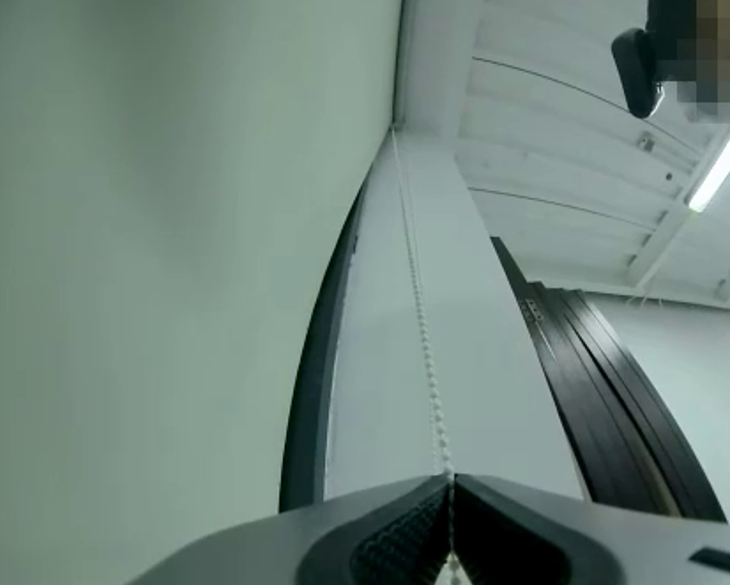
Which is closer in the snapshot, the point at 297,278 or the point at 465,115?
the point at 297,278

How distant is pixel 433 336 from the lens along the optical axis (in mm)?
303

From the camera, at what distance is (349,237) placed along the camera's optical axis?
427 mm

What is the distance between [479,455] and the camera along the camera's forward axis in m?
0.198

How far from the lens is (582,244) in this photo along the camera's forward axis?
172.6cm

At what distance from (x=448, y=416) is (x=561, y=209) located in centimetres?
198.1

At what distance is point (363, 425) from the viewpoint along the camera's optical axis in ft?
0.763

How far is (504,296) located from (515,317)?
1.66 inches

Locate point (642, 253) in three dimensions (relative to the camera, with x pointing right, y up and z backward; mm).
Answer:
(2469, 507, -1635)

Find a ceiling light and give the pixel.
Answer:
[725,168]

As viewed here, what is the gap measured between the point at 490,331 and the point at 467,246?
19.1 cm

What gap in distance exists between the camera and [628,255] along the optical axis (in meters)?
1.711

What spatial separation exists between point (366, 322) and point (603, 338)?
1.989 feet

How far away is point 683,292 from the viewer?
1.735m

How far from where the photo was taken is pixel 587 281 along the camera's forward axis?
1829mm

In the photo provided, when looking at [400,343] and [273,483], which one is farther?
[400,343]

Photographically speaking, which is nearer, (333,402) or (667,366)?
(333,402)

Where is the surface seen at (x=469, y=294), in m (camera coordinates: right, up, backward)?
(0.144, 0.000, -0.355)
